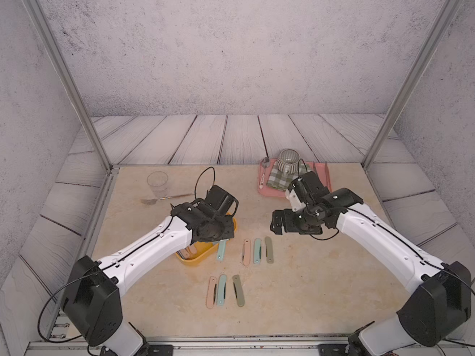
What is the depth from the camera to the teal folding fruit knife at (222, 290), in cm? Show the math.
Actual size ≈ 9.3 cm
Opposite edges: (222, 274), (222, 305)
Size in the image = 305 - 274 = 31 px
Focal length ≈ 270 px
Distance = focal length · actual size / size in the image = 270 · 9.3 / 31 = 81.0 cm
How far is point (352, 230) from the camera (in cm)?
54.3
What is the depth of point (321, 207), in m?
0.58
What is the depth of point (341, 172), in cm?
121.2
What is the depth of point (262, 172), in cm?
120.3
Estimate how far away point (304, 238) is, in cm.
98.5
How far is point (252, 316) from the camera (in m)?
0.83
